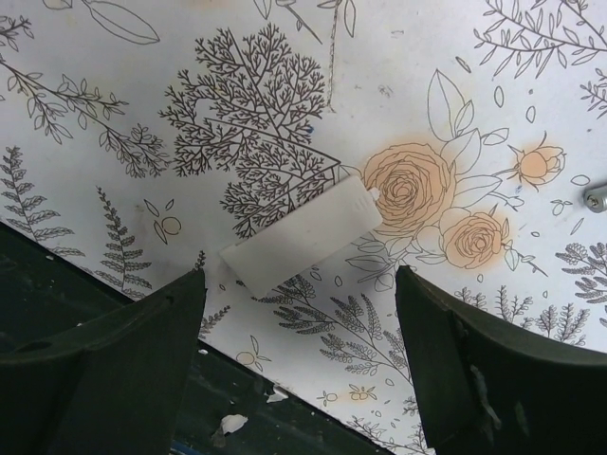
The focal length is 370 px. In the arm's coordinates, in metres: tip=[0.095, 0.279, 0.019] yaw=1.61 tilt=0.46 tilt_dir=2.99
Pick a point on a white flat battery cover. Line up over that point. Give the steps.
White flat battery cover: at (302, 236)
Where the gripper would land: (299, 272)
Gap right in the image ≈ 0.001 m
Gap up in the image ≈ 0.017 m
Image right, in the arm's axes = (cos(yaw), sin(yaw)) = (cos(1.61), sin(1.61)) = (-0.039, 0.999)
Image up, in the arm's axes = (-sin(yaw), cos(yaw)) = (-0.999, -0.039)
Move = gap right * image right + gap up * image up = 0.001 * (-0.039, 0.999) + 0.017 * (-0.999, -0.039) = (-0.017, 0.000) m
Target = tip + move = (0.095, 0.279) + (-0.017, 0.000) = (0.078, 0.279) m
Length of the move = sqrt((-0.017)^2 + 0.000^2) = 0.017 m
Already lined up (within 0.02 m)? 0.017 < 0.02, so yes
